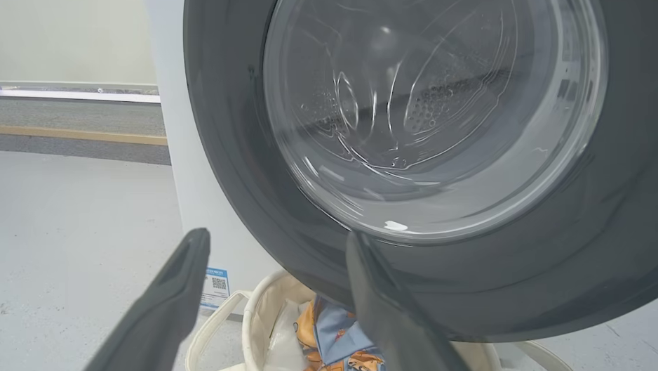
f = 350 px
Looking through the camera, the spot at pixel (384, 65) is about 42.2 centimeters away.
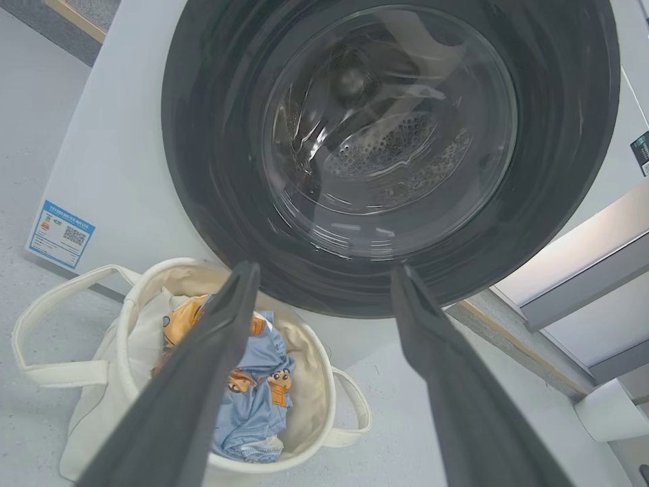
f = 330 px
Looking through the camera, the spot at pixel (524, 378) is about 168.5 centimeters away.
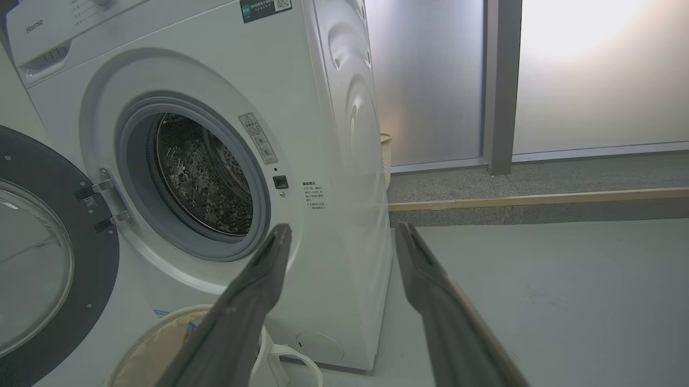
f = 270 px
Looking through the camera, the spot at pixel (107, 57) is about 40.0 centimeters away.
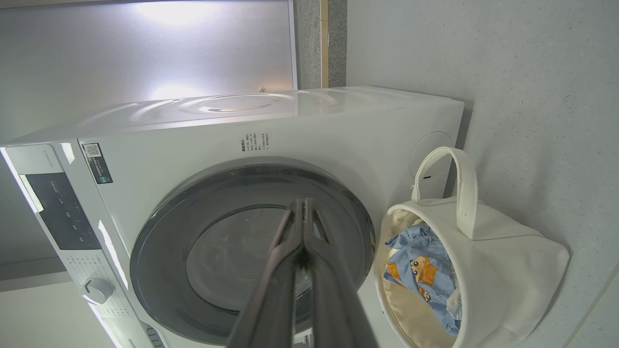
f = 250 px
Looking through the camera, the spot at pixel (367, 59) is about 91.7 centimeters away.
